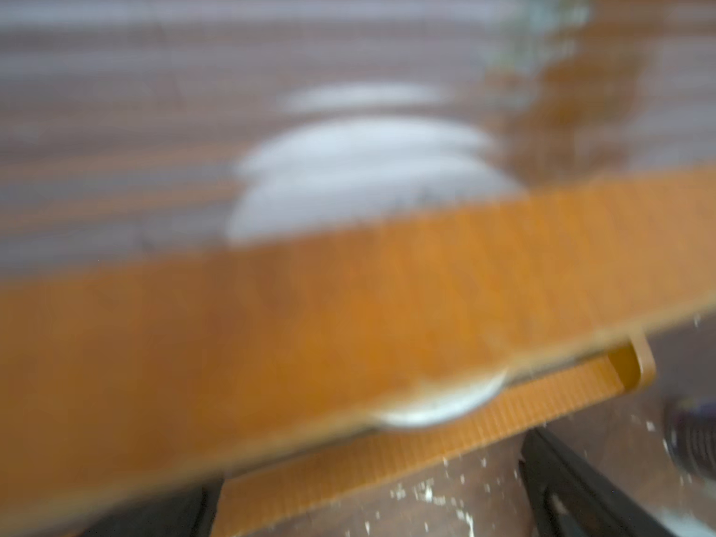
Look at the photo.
depth to the spot at pixel (520, 427): 16.0 centimeters
greater camera distance (the spot at pixel (400, 528), the spot at pixel (532, 458)): The spot at pixel (400, 528)
the spot at pixel (224, 500) distance from lens: 13.6 centimeters
range to the spot at pixel (208, 514): 9.4 centimeters
Euclidean distance the spot at pixel (654, 432) to the spot at pixel (400, 528): 17.3 centimeters
the spot at pixel (519, 412) z distance from camera: 16.2 centimeters
d(the spot at pixel (208, 514), the spot at pixel (520, 427)): 14.5 centimeters
